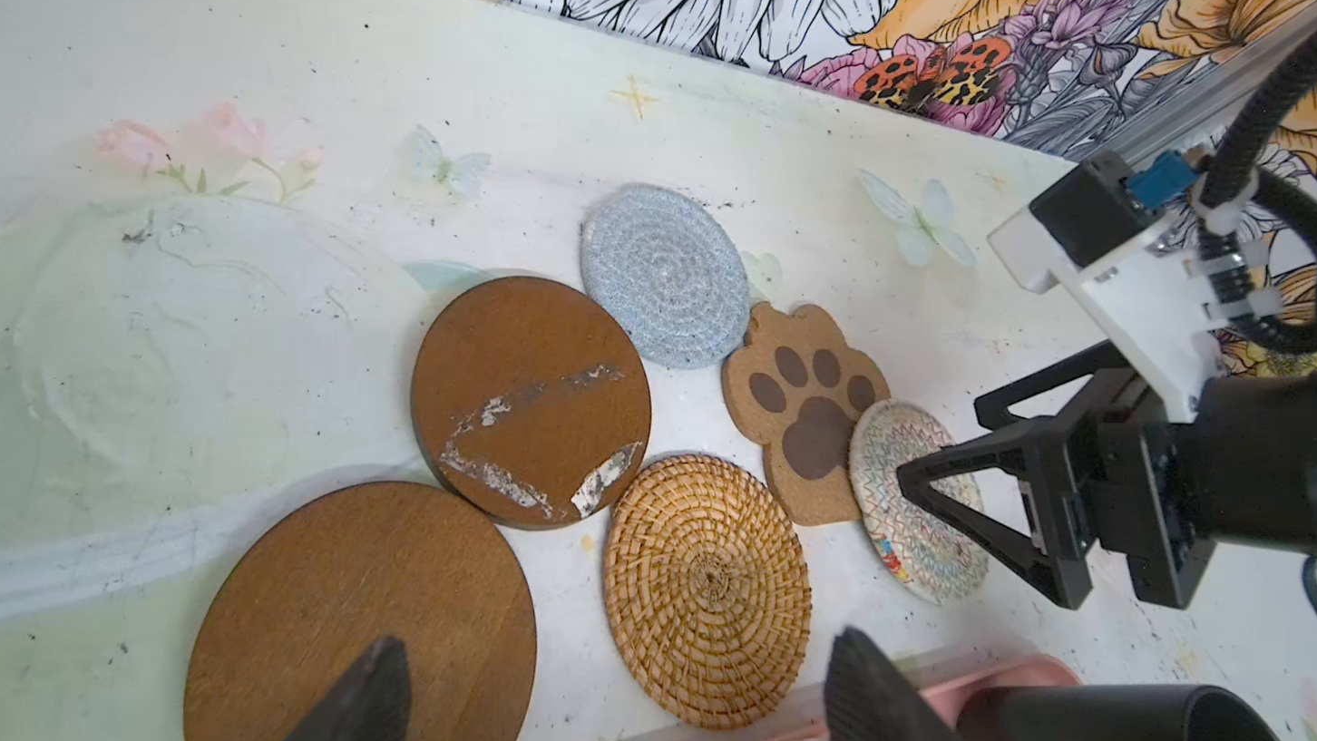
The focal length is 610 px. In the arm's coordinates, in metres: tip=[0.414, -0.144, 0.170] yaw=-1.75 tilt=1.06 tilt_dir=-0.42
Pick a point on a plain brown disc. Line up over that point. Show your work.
Plain brown disc: at (386, 557)
Where the gripper would land: (444, 705)
Offset right in the picture ≈ -0.027 m
Offset up in the picture ≈ 0.043 m
Picture right, in the arm's axes = (cos(yaw), sin(yaw)) = (cos(-1.75), sin(-1.75)) = (-0.178, -0.984)
Picture up, in the arm's axes = (-sin(yaw), cos(yaw)) = (0.984, -0.178)
Move = offset right × picture right + offset up × picture up = -0.027 × (-0.178, -0.984) + 0.043 × (0.984, -0.178) = (0.047, 0.019) m
Target = tip + move = (0.414, -0.144) + (0.047, 0.019) = (0.461, -0.125) m
Length of the move = √(0.047² + 0.019²) = 0.051 m
Lined up to begin with (within 0.02 m)? 0.051 ≥ 0.02, so no
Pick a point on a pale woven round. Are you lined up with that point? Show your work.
Pale woven round: at (707, 568)
Where the gripper would land: (444, 705)
Offset right in the picture ≈ 0.111 m
Offset up in the picture ≈ 0.051 m
Picture right, in the arm's axes = (cos(yaw), sin(yaw)) = (cos(-1.75), sin(-1.75)) = (-0.178, -0.984)
Picture up, in the arm's axes = (-sin(yaw), cos(yaw)) = (0.984, -0.178)
Move = offset right × picture right + offset up × picture up = 0.111 × (-0.178, -0.984) + 0.051 × (0.984, -0.178) = (0.030, -0.118) m
Target = tip + move = (0.414, -0.144) + (0.030, -0.118) = (0.444, -0.262) m
Length of the move = √(0.030² + (-0.118)²) = 0.122 m
Lined up (within 0.02 m)? 0.122 ≥ 0.02, so no
